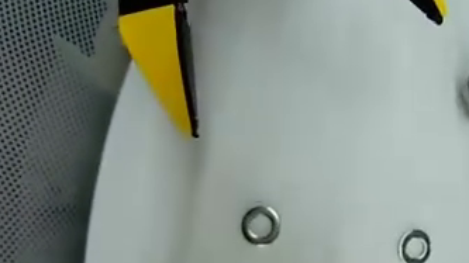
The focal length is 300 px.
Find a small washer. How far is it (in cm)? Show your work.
Location: (262, 214)
Endpoints: (260, 206), (260, 245)
Span in pixels = 245 - 206 = 39 px
Physical span: about 2.0 cm
Distance = focal length * physical span / span in pixels = 300 * 2.0 / 39 = 15.4 cm
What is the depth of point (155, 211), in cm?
15.0
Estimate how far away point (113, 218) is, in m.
0.15
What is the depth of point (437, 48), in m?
0.16
